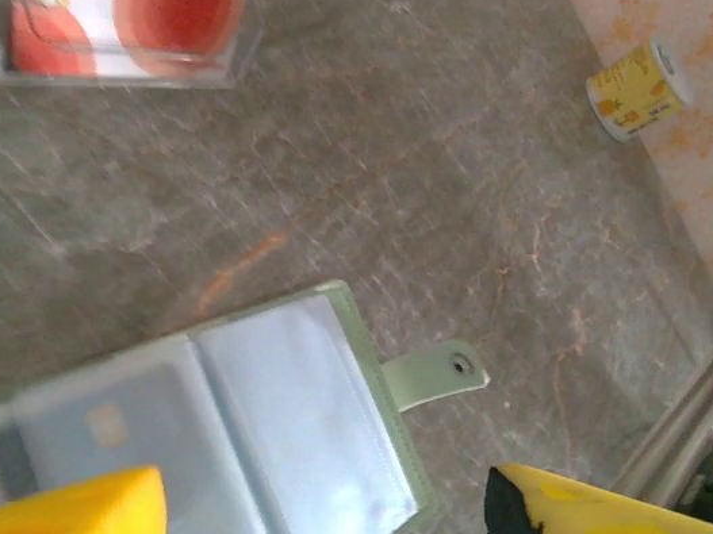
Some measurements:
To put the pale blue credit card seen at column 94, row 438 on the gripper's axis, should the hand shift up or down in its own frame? down
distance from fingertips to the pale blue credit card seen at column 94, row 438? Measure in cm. 9.2
